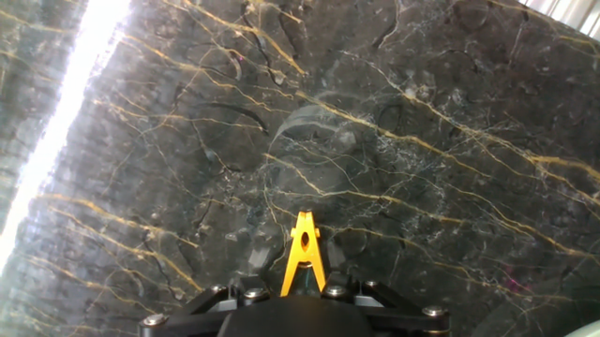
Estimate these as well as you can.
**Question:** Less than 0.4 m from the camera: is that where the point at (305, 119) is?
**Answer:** yes

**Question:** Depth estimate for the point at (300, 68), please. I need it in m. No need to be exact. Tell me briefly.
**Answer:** 0.24 m.

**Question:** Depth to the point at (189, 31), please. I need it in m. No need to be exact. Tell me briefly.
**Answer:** It's roughly 0.24 m from the lens.

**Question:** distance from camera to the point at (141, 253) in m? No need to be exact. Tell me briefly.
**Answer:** I'd estimate 0.26 m.

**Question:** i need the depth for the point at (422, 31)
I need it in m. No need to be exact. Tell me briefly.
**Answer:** Roughly 0.24 m from the viewpoint.

